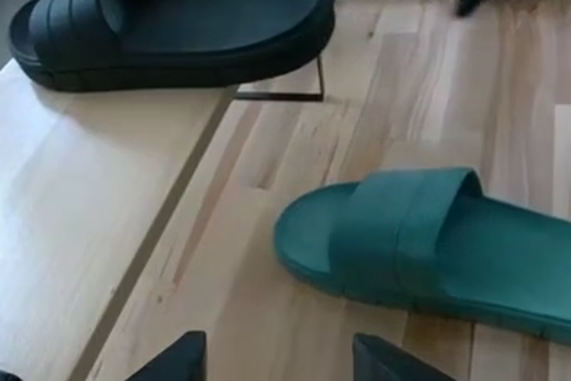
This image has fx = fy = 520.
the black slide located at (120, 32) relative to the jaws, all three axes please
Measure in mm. left: 84; up: 83; forward: 249
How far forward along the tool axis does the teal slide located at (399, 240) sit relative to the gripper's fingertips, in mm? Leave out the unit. 233
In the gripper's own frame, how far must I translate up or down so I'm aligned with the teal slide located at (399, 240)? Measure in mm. down: 45
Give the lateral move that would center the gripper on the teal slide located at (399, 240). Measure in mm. right: 94
